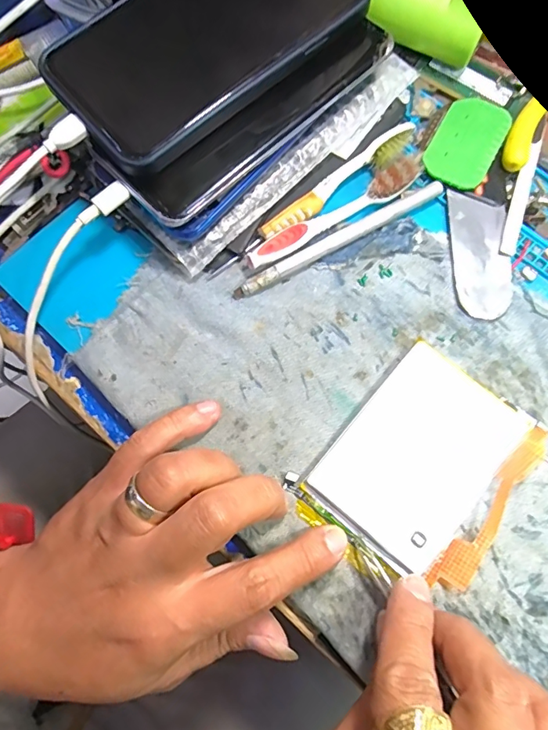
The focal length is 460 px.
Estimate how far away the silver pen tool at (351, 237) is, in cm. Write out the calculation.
Edges: (233, 296), (441, 184)
Actual size across the line of sight ≈ 12.6 cm
Size in the image = √((441 - 233)² + (296 - 184)²) = 236 px
Distance = focal length × actual size / size in the image = 460 × 12.6 / 236 = 24.6 cm
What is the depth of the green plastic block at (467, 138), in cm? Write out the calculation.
Edges: (488, 101), (444, 183)
Actual size across the line of sight ≈ 5.2 cm
Size in the image = √((488 - 444)² + (183 - 101)²) = 93 px
Distance = focal length × actual size / size in the image = 460 × 5.2 / 93 = 25.7 cm
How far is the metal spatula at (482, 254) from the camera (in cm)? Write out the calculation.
Edges: (474, 196), (485, 320)
Actual size across the line of sight ≈ 6.6 cm
Size in the image = √((485 - 474)² + (320 - 196)²) = 124 px
Distance = focal length × actual size / size in the image = 460 × 6.6 / 124 = 24.5 cm
